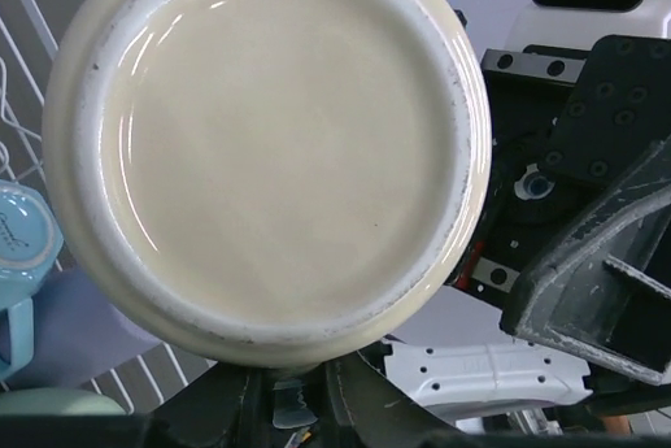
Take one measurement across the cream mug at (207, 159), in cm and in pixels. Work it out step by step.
Actual span ≈ 8.2 cm
Edge pixels: (46, 159), (488, 159)
Apparent span = 488 - 46 = 442 px
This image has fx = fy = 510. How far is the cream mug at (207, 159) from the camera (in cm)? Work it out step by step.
Depth = focal length × actual span / apparent span = 510 × 8.2 / 442 = 9.5 cm
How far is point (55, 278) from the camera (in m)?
0.315
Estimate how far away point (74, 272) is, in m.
0.313
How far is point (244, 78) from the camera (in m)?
0.092
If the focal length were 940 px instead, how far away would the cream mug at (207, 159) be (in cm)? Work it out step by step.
Depth = focal length × actual span / apparent span = 940 × 8.2 / 442 = 17.4 cm
